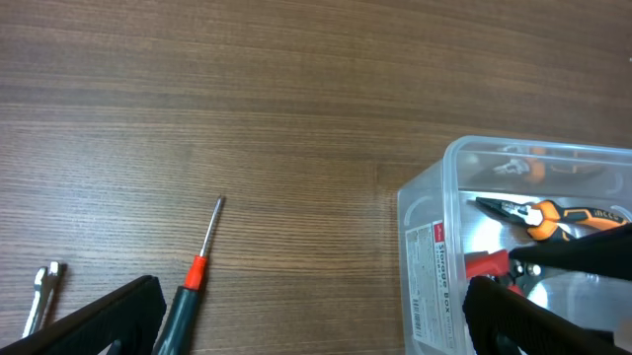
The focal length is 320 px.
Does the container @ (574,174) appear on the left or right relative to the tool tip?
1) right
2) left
1) right
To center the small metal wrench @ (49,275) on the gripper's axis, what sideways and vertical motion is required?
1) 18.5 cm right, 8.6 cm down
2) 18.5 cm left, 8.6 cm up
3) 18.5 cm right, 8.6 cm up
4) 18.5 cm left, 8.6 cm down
4) 18.5 cm left, 8.6 cm down
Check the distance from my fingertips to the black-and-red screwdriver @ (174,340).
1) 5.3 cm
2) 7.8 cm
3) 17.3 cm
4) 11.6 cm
3) 17.3 cm
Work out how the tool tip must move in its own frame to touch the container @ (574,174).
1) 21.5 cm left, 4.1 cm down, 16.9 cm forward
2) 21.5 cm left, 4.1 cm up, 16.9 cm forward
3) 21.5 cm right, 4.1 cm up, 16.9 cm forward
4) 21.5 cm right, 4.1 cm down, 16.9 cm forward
4) 21.5 cm right, 4.1 cm down, 16.9 cm forward
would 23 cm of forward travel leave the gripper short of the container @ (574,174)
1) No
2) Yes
1) No
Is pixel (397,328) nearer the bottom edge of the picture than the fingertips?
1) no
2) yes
2) yes
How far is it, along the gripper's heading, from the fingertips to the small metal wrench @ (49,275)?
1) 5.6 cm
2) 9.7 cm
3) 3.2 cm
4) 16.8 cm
2) 9.7 cm
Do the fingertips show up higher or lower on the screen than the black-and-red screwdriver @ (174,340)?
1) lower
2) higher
2) higher
